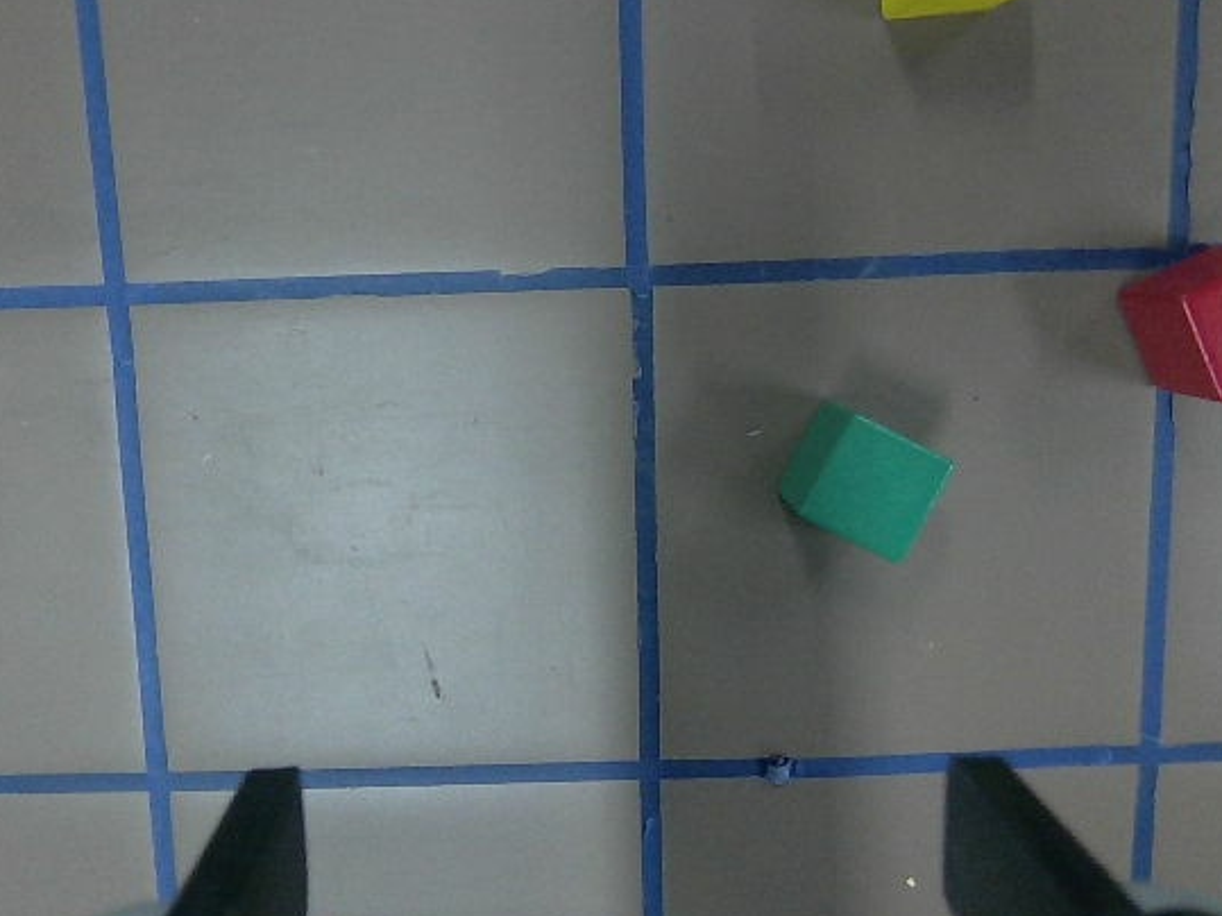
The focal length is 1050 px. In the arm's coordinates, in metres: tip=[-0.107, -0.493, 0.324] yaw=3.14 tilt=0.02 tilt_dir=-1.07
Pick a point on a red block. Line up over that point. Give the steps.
Red block: at (1191, 314)
Spot straight below the gripper: (573, 463)
Offset right in the picture ≈ 0.251 m
Offset up in the picture ≈ 0.063 m
Picture right, in the arm's axes = (cos(yaw), sin(yaw)) = (cos(3.14), sin(3.14)) = (-1.000, 0.002)
Picture up, in the arm's axes = (-sin(yaw), cos(yaw)) = (-0.002, -1.000)
Move = offset right × picture right + offset up × picture up = 0.251 × (-1.000, 0.002) + 0.063 × (-0.002, -1.000) = (-0.251, -0.062) m
Goal = tip + move = (-0.107, -0.493) + (-0.251, -0.062) = (-0.358, -0.555) m
Distance to move = √((-0.251)² + (-0.062)²) = 0.259 m
Lined up already (within 0.02 m)? 0.259 ≥ 0.02, so no
